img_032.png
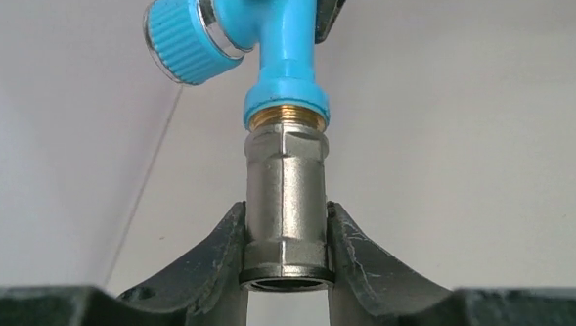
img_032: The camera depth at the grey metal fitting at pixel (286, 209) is 12.0 cm.
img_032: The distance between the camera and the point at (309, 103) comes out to 13.4 cm.
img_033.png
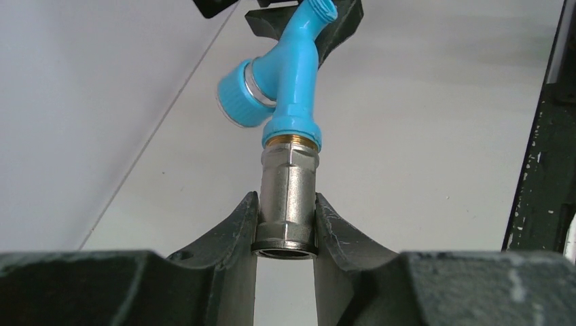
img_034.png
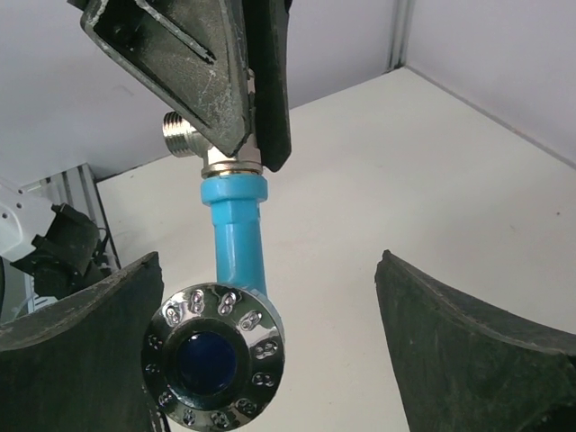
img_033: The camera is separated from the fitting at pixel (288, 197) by 12.2 cm.
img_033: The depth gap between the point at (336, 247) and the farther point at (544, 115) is 30.7 cm.
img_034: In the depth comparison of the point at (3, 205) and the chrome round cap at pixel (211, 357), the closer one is the chrome round cap at pixel (211, 357).
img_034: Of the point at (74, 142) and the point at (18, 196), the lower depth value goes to the point at (18, 196).
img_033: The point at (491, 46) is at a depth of 46.1 cm.
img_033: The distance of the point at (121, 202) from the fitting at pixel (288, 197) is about 64.5 cm.
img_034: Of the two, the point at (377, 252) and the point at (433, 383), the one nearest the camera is the point at (433, 383).
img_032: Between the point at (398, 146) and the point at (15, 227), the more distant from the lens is the point at (15, 227).
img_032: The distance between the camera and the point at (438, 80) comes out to 47.3 cm.
